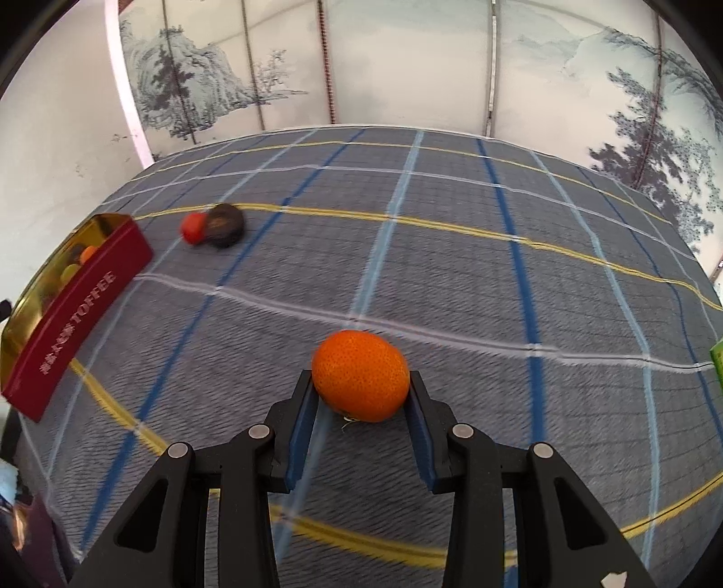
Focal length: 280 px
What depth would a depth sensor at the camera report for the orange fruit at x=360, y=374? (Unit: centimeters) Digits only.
9.5
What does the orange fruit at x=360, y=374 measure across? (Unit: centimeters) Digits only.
3.8
